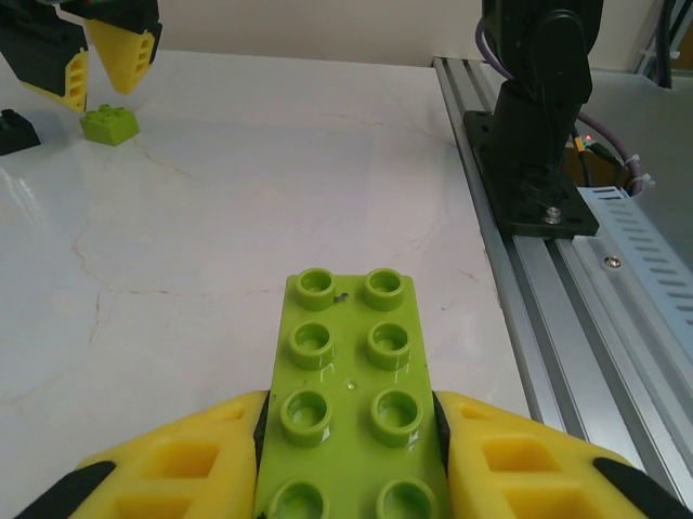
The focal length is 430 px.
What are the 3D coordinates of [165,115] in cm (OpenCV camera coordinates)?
(-18.0, -14.2, 41.9)

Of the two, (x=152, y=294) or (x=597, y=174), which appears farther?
(x=597, y=174)

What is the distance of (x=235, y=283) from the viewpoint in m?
0.250

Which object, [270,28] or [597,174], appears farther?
[270,28]

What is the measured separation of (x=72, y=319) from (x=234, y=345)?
9.0cm

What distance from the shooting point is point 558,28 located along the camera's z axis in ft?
0.869

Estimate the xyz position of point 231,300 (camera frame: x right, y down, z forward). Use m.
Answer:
(-0.066, 0.023, 0.241)

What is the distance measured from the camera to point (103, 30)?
0.339 m

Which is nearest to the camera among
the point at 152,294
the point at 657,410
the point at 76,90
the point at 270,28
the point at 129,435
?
the point at 129,435

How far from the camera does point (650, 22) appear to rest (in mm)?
556

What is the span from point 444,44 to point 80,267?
552 millimetres

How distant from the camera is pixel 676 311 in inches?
9.87

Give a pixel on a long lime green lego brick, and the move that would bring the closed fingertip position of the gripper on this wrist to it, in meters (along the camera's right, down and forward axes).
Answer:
(349,378), offset (-0.001, -0.011, -0.009)

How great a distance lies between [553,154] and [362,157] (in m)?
0.155

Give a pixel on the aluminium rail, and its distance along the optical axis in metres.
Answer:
(606, 280), 0.269 metres

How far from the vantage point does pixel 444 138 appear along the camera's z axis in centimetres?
40.9

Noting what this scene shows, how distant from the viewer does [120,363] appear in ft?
0.675

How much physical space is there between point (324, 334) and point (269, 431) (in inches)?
0.90

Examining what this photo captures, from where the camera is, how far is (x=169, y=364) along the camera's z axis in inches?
8.13
